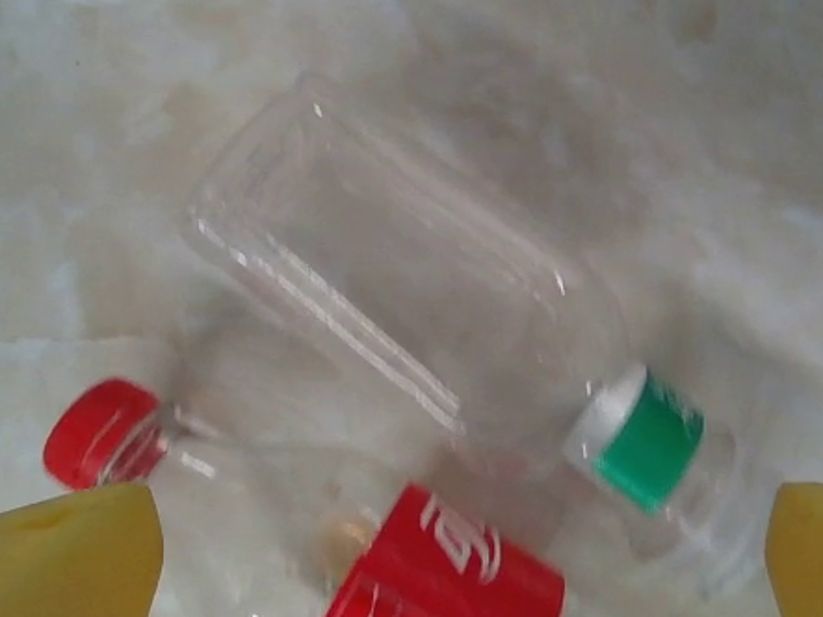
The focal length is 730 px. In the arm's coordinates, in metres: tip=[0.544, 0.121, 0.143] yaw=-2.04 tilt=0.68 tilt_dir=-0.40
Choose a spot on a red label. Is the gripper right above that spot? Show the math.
Red label: pixel (433, 608)
Going straight down, the gripper lands at: (484, 457)
Gap right in the picture ≈ -0.011 m
Gap up in the picture ≈ -0.028 m
Picture right, in the arm's axes = (cos(yaw), sin(yaw)) = (cos(-2.04), sin(-2.04)) = (-0.452, -0.892)
Picture up, in the arm's axes = (-sin(yaw), cos(yaw)) = (0.892, -0.452)
Move = gap right × picture right + gap up × picture up = -0.011 × (-0.452, -0.892) + (-0.028) × (0.892, -0.452) = (-0.020, 0.022) m
New position = tip + move = (0.544, 0.121) + (-0.020, 0.022) = (0.524, 0.143) m
Length of the move = √((-0.020)² + 0.022²) = 0.030 m
Lined up (within 0.02 m)? 0.030 ≥ 0.02, so no
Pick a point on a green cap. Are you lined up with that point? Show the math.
Green cap: pixel (651, 446)
Going straight down, the gripper lands at: (484, 457)
Gap right in the picture ≈ 0.040 m
Gap up in the picture ≈ 0.005 m
Picture right, in the arm's axes = (cos(yaw), sin(yaw)) = (cos(-2.04), sin(-2.04)) = (-0.452, -0.892)
Picture up, in the arm's axes = (-sin(yaw), cos(yaw)) = (0.892, -0.452)
Move = gap right × picture right + gap up × picture up = 0.040 × (-0.452, -0.892) + 0.005 × (0.892, -0.452) = (-0.014, -0.038) m
New position = tip + move = (0.544, 0.121) + (-0.014, -0.038) = (0.530, 0.083) m
Length of the move = √((-0.014)² + (-0.038)²) = 0.040 m
Lined up (within 0.02 m)? 0.040 ≥ 0.02, so no
